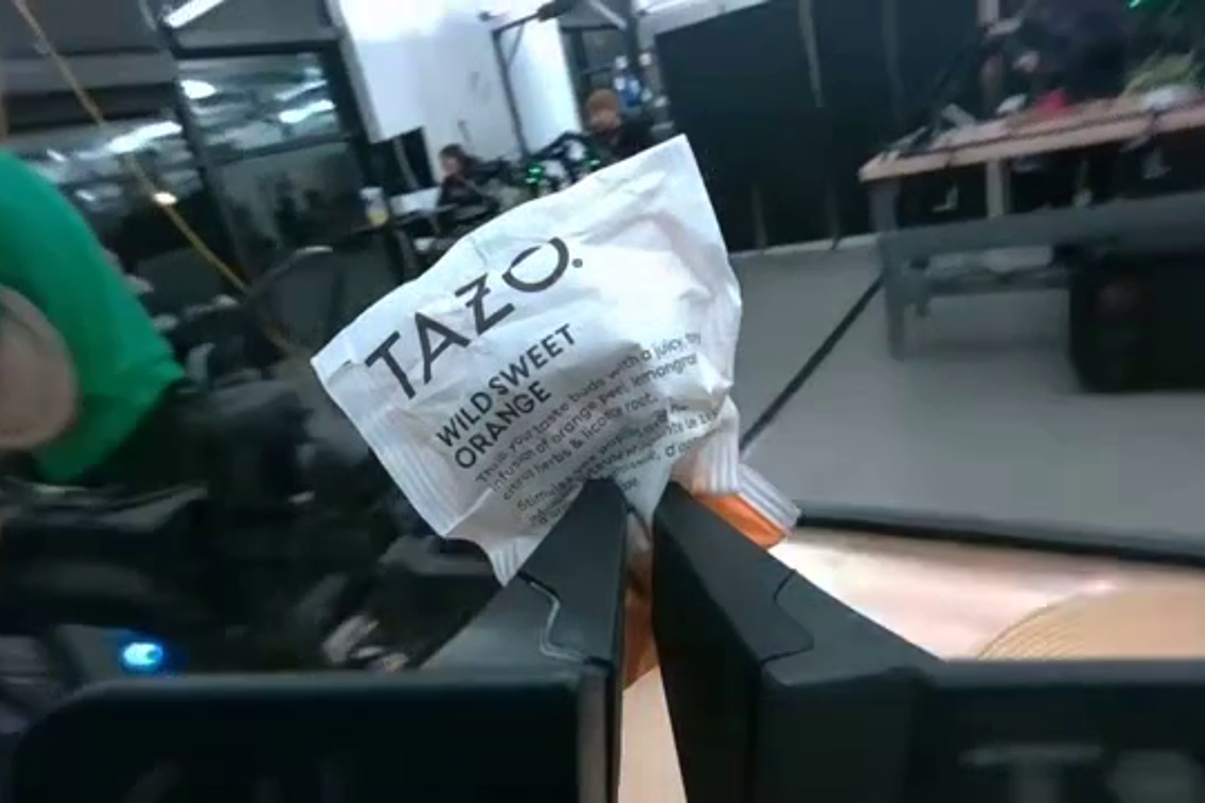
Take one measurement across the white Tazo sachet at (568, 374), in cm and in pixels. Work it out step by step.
Physical size ≈ 6.0 cm
Endpoints: (381, 457), (740, 299)
Size in pixels = sqrt((740 - 381)^2 + (457 - 299)^2) = 392 px
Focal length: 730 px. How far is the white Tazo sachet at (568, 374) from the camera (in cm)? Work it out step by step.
Distance from the camera = focal length * physical size / size in pixels = 730 * 6.0 / 392 = 11.2 cm
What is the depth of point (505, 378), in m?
0.104
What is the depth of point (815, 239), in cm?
489.6
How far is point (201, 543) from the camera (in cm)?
44.3
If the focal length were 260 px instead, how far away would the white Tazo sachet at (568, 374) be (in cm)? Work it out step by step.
Distance from the camera = focal length * physical size / size in pixels = 260 * 6.0 / 392 = 4.0 cm
